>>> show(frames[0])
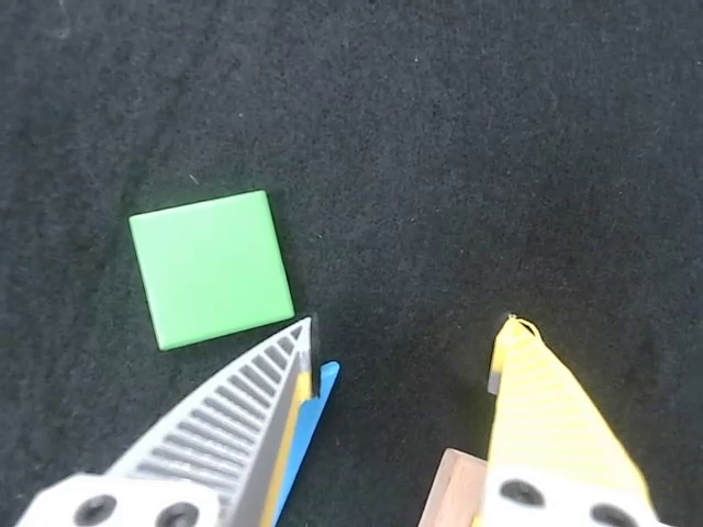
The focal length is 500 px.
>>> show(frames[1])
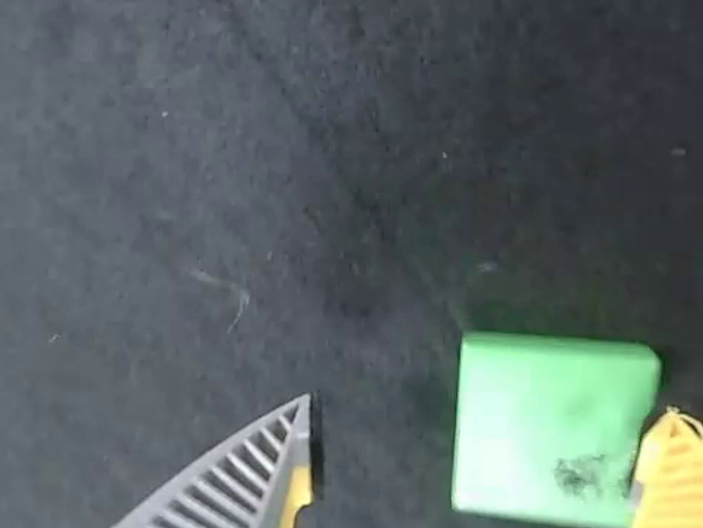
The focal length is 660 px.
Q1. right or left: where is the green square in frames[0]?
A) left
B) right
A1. A

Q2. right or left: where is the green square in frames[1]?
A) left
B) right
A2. B

